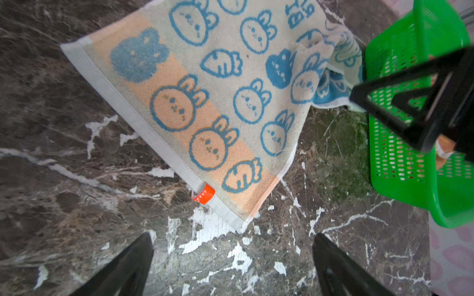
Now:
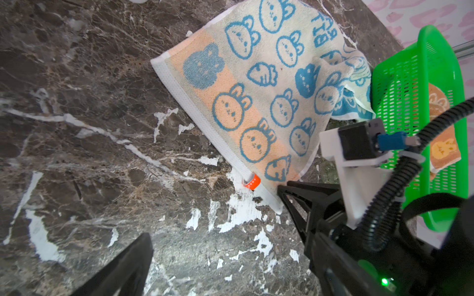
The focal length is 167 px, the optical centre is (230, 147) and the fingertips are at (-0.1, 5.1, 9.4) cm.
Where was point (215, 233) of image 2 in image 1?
[177, 256]
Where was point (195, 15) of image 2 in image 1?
[132, 2]
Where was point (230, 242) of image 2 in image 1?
[197, 263]
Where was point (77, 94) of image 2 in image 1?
out of view
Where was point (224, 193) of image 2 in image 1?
[186, 207]
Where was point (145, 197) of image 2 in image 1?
[81, 224]
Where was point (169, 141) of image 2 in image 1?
[108, 155]
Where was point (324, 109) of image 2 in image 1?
[303, 98]
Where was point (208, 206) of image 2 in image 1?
[166, 225]
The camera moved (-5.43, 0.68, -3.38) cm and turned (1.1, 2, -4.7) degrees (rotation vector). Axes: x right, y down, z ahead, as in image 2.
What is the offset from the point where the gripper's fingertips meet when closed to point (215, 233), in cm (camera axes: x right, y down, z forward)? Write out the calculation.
In image 1: (177, 256)
Lens distortion: small
Without the rotation = (177, 256) rotated by (-1.1, -2, 4.7) degrees = (161, 257)
Shift in x = 161 − 215 = -54 px
Pixels from centre = 161 − 230 = -69 px
Depth = (focal length × move right − pixels from centre × move ahead) / shift = (167 × (-5.43) − (-69) × (-3.38)) / (-54) = (-906.81 − 233.22) / (-54) = -1140.03 / (-54) = 21.1 cm
Right of the camera ≈ -1.9 cm
Down from the camera ≈ 10.2 cm
From the fingertips = (right, down, depth) − fingertips = (-1.9, 10.2, 21.1) − (-0.1, 5.1, 9.4) = (-1.8, 5.1, 11.7) cm
If I closed now, would that point be between the fingertips? no
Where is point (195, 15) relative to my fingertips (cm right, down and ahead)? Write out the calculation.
In image 1: (132, 2)
Lens distortion: small
Without the rotation = (132, 2) rotated by (-1.1, -2, 4.7) degrees = (138, -3)
Shift in x = 138 − 195 = -57 px
Pixels from centre = 138 − 230 = -92 px
Depth = (focal length × move right − pixels from centre × move ahead) / shift = (167 × (-5.43) − (-92) × (-3.38)) / (-57) = (-906.81 − 310.96) / (-57) = -1217.77 / (-57) = 21.4 cm
Right of the camera ≈ -4.6 cm
Down from the camera ≈ -16.0 cm
From the fingertips = (right, down, depth) − fingertips = (-4.6, -16.0, 21.4) − (-0.1, 5.1, 9.4) = (-4.5, -21.1, 12.0) cm
If I closed now, would that point be between the fingertips? no
